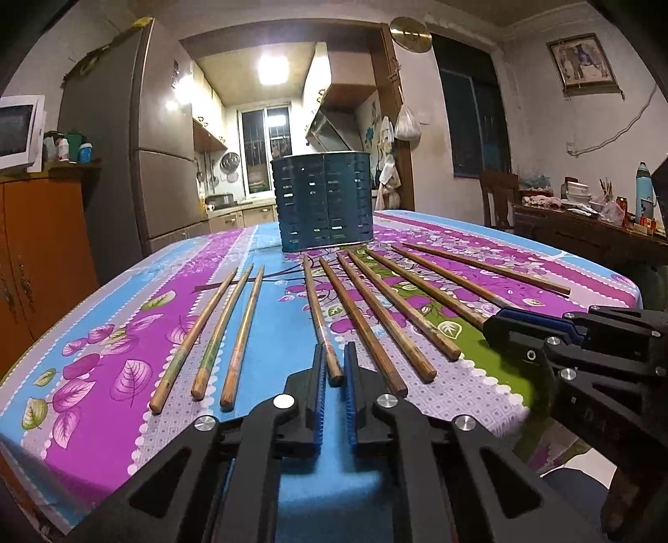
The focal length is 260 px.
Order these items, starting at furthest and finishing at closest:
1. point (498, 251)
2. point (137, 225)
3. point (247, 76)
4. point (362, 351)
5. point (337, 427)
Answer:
point (247, 76) → point (137, 225) → point (498, 251) → point (362, 351) → point (337, 427)

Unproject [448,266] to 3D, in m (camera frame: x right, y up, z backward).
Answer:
(0.125, 0.020, -0.259)

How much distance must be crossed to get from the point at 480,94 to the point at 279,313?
248.8 cm

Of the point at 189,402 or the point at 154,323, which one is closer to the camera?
the point at 189,402

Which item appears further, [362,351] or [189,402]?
[362,351]

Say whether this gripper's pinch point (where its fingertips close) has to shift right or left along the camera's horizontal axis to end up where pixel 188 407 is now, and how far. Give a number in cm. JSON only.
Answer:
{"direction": "left", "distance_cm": 7.2}

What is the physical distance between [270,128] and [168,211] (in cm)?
303.9

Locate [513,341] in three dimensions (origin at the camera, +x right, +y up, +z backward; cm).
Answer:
(9.1, -2.9, -10.5)

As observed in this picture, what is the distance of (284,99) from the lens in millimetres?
2967

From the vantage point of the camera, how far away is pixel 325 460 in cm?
7.8

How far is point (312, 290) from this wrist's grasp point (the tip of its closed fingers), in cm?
9.9

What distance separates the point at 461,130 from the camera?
153.8 cm

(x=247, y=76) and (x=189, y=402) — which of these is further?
(x=247, y=76)

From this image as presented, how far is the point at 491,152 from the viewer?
1.692 m

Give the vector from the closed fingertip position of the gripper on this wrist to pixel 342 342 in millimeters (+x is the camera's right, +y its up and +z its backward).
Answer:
(6, 0, -21)

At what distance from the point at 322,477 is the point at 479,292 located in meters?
0.181

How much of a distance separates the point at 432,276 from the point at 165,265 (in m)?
0.444

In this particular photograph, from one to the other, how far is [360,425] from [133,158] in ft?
3.464

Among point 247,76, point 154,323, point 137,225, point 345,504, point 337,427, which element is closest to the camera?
point 345,504

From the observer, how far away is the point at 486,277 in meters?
0.220

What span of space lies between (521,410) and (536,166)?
2583mm

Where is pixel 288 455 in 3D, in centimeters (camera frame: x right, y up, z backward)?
(-1.4, -5.2, -6.6)

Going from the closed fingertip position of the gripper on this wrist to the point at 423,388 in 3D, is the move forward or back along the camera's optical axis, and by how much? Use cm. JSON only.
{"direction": "back", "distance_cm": 2.3}

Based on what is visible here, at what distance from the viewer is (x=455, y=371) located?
0.114 meters

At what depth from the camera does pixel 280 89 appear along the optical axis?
2610 mm

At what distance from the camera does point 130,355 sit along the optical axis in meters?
0.143

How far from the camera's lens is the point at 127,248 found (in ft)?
2.433
